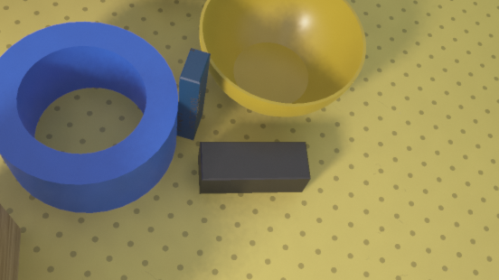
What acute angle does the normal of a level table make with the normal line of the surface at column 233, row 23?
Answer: 52 deg
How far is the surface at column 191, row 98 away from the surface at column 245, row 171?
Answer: 58 millimeters
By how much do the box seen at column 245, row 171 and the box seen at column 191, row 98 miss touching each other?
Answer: 13 millimeters
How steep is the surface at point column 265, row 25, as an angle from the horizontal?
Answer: 46 deg
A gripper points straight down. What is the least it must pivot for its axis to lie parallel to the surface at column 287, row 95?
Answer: 90 deg
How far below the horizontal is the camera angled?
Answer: 61 deg
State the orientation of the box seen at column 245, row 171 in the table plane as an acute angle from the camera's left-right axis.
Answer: 5 deg
